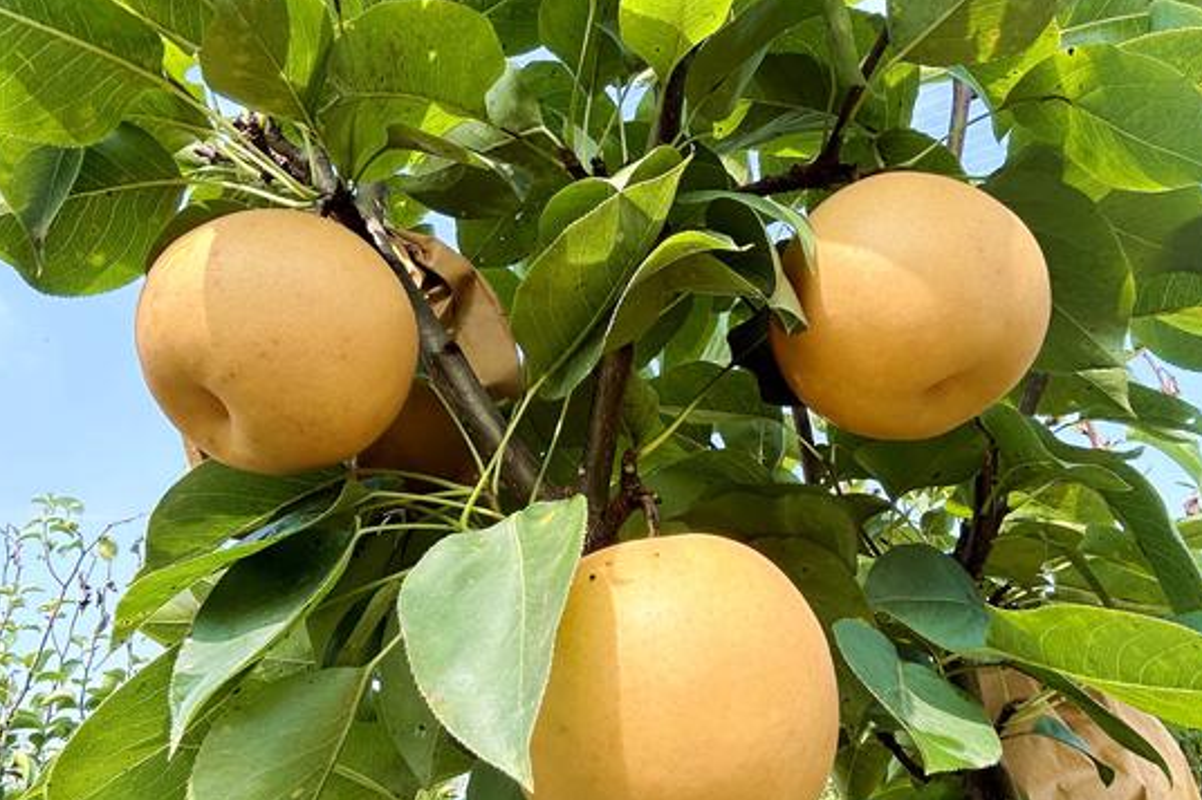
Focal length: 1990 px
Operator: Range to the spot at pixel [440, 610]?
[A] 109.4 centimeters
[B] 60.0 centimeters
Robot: B
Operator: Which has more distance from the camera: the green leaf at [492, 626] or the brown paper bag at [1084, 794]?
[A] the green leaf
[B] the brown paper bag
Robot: B
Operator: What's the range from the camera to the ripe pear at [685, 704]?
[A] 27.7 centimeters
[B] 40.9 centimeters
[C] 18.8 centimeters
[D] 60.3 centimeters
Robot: D
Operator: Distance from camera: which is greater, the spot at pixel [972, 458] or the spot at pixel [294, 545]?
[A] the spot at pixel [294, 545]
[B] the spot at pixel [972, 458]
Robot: B
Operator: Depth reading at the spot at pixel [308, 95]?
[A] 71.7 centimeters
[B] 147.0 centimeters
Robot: A
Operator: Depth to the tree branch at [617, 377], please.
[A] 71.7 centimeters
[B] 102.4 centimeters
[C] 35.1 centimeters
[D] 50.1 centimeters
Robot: A
